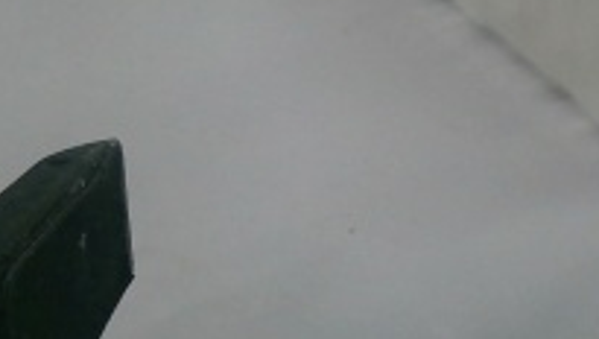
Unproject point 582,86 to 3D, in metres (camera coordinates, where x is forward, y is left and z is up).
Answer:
(0.212, -0.096, 0.028)

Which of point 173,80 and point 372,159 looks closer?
point 372,159

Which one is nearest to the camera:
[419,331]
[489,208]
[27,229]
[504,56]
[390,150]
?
[27,229]

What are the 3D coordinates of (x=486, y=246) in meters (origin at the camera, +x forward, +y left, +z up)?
(0.187, -0.055, -0.023)

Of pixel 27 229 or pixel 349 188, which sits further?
pixel 349 188

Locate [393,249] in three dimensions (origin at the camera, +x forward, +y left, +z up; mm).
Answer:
(189, -28, -24)

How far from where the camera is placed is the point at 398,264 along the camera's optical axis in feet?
0.61

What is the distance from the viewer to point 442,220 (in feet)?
0.64

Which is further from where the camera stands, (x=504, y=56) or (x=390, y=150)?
(x=504, y=56)

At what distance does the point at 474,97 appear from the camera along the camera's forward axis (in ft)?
0.76

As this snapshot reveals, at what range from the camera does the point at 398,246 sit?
7.47 inches

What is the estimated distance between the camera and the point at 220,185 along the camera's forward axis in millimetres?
213

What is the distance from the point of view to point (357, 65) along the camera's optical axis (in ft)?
0.82

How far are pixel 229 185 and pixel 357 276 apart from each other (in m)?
0.06

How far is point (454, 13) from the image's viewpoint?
10.49 inches

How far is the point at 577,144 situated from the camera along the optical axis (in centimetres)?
21.0

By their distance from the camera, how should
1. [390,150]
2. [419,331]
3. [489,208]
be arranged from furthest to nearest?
[390,150], [489,208], [419,331]

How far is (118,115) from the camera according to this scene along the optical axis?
0.796ft

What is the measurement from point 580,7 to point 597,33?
0.033 ft

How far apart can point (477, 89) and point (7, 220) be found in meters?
0.19

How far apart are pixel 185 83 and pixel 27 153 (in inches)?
2.51
